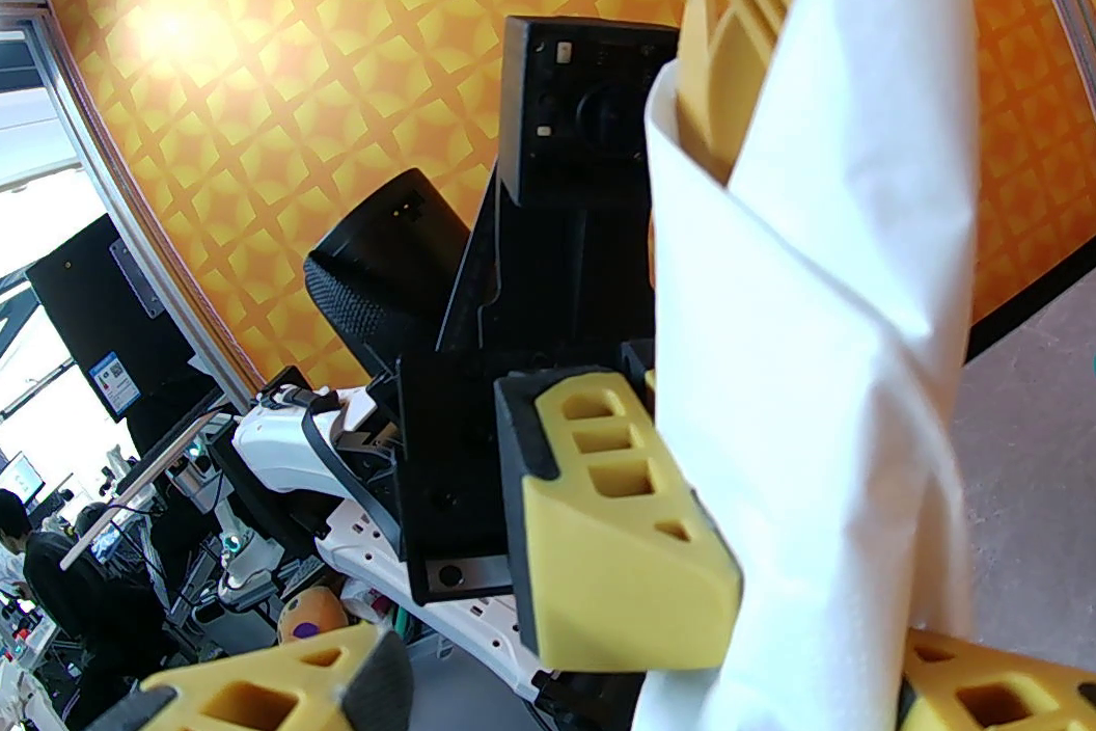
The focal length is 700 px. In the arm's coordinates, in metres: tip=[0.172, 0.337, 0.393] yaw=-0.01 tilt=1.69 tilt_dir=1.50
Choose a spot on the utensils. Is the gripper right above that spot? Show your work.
Utensils: at (737, 39)
Where the gripper would land: (647, 670)
Error right in the picture ≈ 0.051 m
Error up in the picture ≈ 0.021 m
Picture right, in the arm's axes = (cos(yaw), sin(yaw)) = (cos(-0.01), sin(-0.01)) = (1.000, -0.010)
Picture up, in the arm's axes = (-sin(yaw), cos(yaw)) = (0.010, 1.000)
Move = error right × picture right + error up × picture up = 0.051 × (1.000, -0.010) + 0.021 × (0.010, 1.000) = (0.051, 0.020) m
New position = tip + move = (0.172, 0.337) + (0.051, 0.020) = (0.223, 0.357) m
Distance to move = √(0.051² + 0.020²) = 0.055 m
Lined up (within 0.02 m)? 0.055 ≥ 0.02, so no
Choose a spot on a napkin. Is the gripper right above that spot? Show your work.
Napkin: at (829, 310)
Where the gripper would land: (647, 670)
Error right in the picture ≈ 0.043 m
Error up in the picture ≈ -0.005 m, ignoring height (the point only appears above the landing spot because of the viewpoint)
Picture right, in the arm's axes = (cos(yaw), sin(yaw)) = (cos(-0.01), sin(-0.01)) = (1.000, -0.010)
Picture up, in the arm's axes = (-sin(yaw), cos(yaw)) = (0.010, 1.000)
Move = error right × picture right + error up × picture up = 0.043 × (1.000, -0.010) + (-0.005) × (0.010, 1.000) = (0.043, -0.005) m
New position = tip + move = (0.172, 0.337) + (0.043, -0.005) = (0.215, 0.332) m
Distance to move = √(0.043² + (-0.005)²) = 0.043 m
Lined up (within 0.02 m)? 0.043 ≥ 0.02, so no
